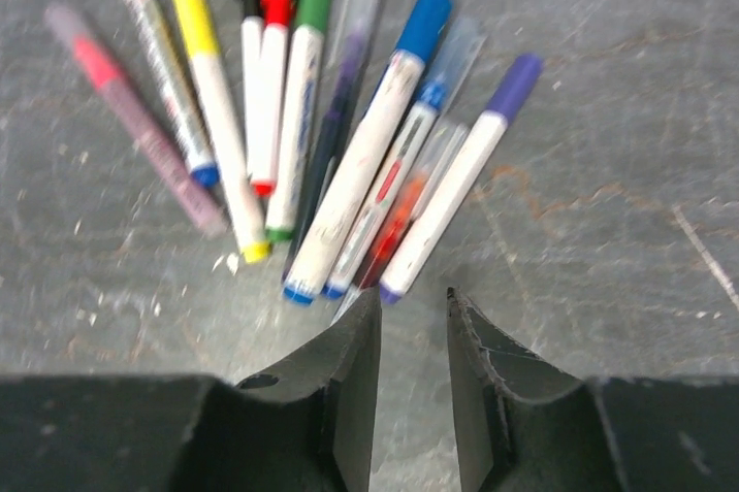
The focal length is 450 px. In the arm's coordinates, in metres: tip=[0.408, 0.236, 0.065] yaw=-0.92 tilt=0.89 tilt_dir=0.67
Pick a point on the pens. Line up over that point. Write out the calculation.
Pens: at (348, 192)
Spot straight below the gripper: (417, 283)
Error right in the image ≈ -0.028 m
Error up in the image ≈ 0.039 m
Image right, in the arm's axes = (cos(yaw), sin(yaw)) = (cos(-0.92), sin(-0.92)) = (0.606, -0.796)
Image up, in the arm's axes = (-sin(yaw), cos(yaw)) = (0.796, 0.606)
Move = error right × image right + error up × image up = -0.028 × (0.606, -0.796) + 0.039 × (0.796, 0.606) = (0.014, 0.046) m
New position = tip + move = (0.408, 0.236) + (0.014, 0.046) = (0.422, 0.282) m
Distance to move = √(0.014² + 0.046²) = 0.048 m
Lined up before moving (within 0.02 m)? 0.048 ≥ 0.02, so no
